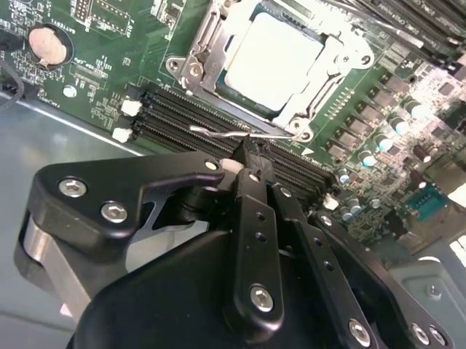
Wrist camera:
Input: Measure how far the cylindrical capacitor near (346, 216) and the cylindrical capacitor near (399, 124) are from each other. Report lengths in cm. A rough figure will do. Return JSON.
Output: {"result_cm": 8}
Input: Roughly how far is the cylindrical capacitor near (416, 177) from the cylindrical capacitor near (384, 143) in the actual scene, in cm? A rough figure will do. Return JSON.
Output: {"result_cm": 4}
